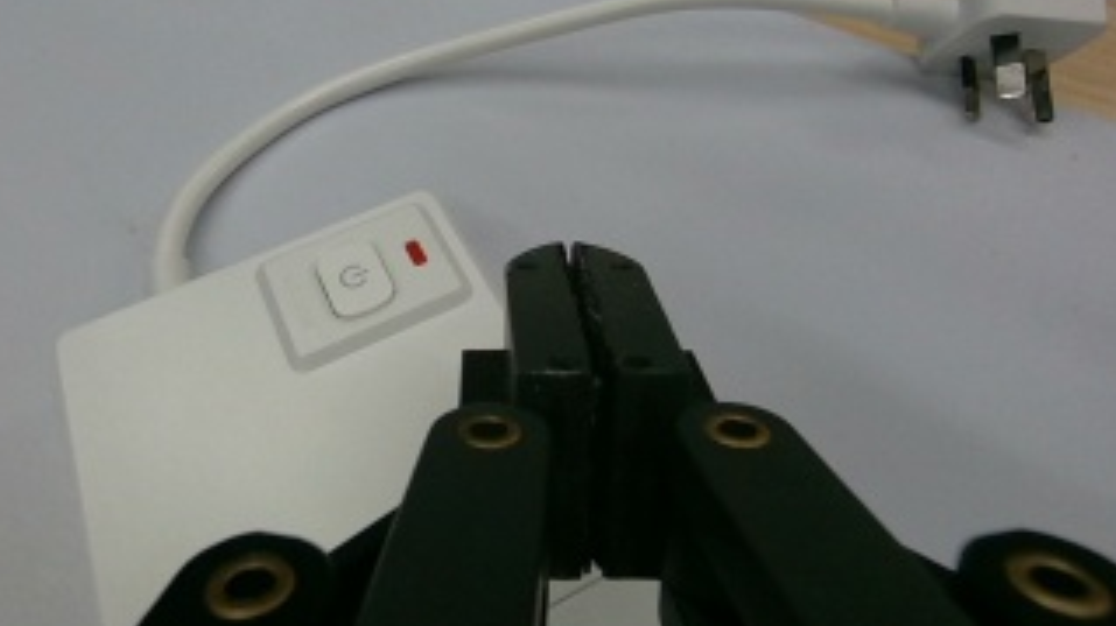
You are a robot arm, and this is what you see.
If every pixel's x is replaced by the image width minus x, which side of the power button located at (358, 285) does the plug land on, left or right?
Left

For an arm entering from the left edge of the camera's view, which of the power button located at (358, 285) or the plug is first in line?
The power button

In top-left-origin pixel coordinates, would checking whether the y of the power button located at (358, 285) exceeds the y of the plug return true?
Yes

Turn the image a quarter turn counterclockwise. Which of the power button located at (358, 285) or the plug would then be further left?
The plug

